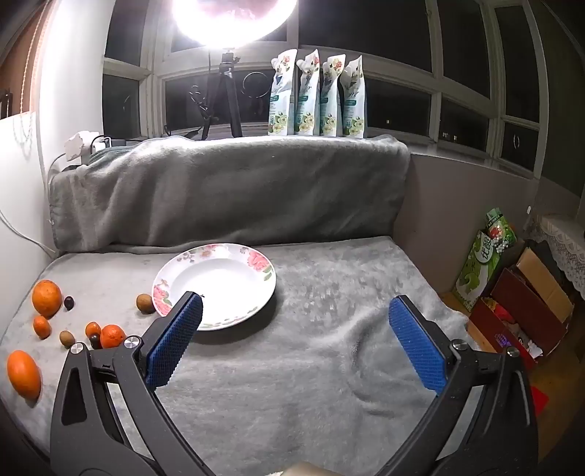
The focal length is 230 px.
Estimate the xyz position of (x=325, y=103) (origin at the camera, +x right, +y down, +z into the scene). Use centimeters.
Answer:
(7.8, -31.8, 49.3)

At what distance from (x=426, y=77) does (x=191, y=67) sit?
130.9cm

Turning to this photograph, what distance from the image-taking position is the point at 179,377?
0.18 m

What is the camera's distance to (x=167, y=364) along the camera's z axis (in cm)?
6.7

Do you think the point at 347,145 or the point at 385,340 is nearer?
the point at 385,340

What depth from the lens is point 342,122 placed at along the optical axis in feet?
1.74

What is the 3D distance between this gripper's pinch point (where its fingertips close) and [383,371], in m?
0.16

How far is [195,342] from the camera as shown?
0.23 meters

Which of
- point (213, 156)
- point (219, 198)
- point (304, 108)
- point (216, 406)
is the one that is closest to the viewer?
point (216, 406)

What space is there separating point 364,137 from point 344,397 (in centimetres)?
54.6

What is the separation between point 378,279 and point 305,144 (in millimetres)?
253

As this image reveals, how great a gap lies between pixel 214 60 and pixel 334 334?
46.46 inches

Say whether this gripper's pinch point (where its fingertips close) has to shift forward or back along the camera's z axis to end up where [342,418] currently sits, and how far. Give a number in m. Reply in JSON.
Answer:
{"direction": "forward", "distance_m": 0.022}

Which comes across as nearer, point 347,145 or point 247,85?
point 347,145

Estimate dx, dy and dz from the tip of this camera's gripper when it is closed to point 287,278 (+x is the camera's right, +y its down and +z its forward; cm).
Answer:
(-1.1, 3.7, 21.4)

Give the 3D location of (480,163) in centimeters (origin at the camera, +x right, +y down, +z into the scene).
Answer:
(146.1, -53.2, 125.1)

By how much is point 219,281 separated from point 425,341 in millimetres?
306

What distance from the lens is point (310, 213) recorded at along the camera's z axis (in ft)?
1.36

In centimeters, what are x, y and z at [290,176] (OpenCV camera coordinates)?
(-0.6, -9.4, 37.9)

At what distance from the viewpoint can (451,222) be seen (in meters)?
0.49

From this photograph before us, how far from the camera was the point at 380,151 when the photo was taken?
0.38 m

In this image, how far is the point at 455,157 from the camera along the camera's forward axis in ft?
3.92

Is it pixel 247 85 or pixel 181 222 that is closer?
pixel 181 222

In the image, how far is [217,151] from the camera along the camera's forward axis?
0.34 m

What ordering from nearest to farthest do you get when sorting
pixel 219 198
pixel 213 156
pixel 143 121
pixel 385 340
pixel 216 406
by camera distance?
pixel 216 406 < pixel 385 340 < pixel 213 156 < pixel 219 198 < pixel 143 121

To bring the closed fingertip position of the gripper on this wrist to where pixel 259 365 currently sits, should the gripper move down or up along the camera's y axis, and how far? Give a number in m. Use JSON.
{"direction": "down", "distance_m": 0.108}

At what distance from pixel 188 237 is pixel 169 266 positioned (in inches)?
4.01
